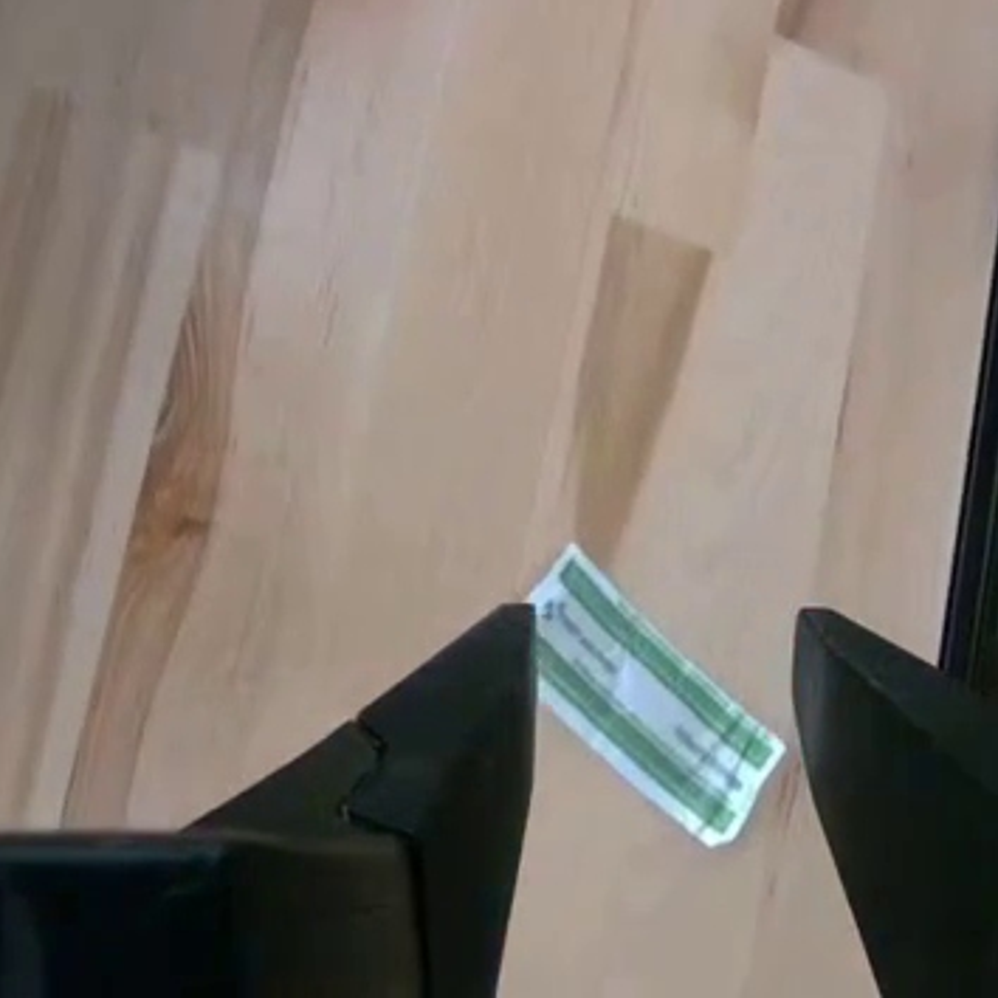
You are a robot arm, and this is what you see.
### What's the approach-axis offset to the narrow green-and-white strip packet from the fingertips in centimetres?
Approx. 11.0 cm

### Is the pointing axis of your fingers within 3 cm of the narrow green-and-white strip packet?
Nope

